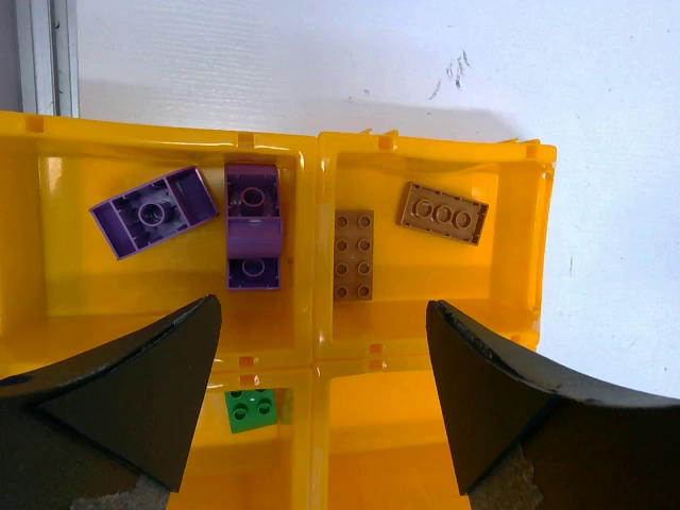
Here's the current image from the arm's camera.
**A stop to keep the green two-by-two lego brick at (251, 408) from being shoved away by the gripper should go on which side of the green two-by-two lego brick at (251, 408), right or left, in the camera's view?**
left

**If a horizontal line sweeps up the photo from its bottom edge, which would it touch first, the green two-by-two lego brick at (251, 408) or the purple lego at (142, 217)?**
the green two-by-two lego brick

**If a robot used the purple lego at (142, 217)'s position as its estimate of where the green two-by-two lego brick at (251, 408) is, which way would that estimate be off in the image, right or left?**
left

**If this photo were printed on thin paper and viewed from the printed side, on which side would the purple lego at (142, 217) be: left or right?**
left

